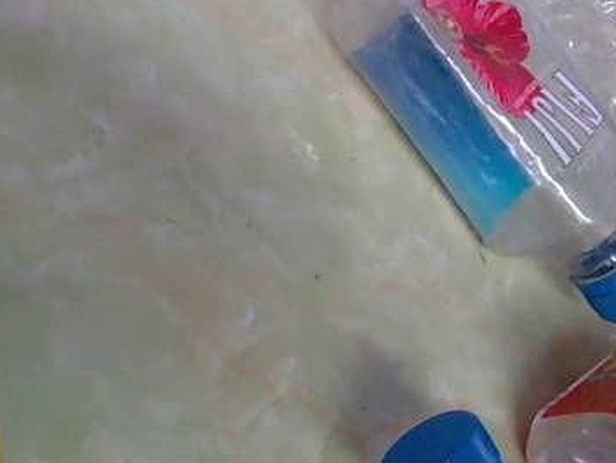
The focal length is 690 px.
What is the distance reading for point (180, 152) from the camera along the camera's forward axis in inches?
8.10

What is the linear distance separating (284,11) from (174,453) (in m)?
0.153

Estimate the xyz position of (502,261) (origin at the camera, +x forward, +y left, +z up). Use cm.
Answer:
(27.0, -7.7, -1.2)

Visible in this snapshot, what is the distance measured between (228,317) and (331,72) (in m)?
0.101

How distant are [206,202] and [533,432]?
0.138 meters

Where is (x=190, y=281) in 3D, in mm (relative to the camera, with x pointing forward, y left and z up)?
(197, 33, -14)

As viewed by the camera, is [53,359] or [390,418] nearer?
[53,359]

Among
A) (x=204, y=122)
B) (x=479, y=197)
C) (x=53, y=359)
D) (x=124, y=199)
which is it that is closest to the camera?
(x=53, y=359)

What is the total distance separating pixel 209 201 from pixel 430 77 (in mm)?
85

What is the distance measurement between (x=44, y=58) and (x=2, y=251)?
5.7cm

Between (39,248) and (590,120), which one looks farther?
(590,120)

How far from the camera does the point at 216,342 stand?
7.73 inches

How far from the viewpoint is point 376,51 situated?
23.7 cm

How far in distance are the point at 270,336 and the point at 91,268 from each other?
0.056 meters

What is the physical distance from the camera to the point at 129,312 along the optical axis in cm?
18.5

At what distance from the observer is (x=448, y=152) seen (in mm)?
240

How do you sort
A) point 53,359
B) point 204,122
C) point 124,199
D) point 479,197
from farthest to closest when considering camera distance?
point 479,197, point 204,122, point 124,199, point 53,359

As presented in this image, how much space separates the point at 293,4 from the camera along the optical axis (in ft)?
0.812

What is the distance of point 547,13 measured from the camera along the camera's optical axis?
29.5cm

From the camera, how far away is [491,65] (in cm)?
22.2

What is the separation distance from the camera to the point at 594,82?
28.3 cm

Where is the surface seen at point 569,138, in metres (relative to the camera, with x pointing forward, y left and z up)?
(0.225, -0.088, 0.031)

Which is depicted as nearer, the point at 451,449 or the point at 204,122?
the point at 451,449
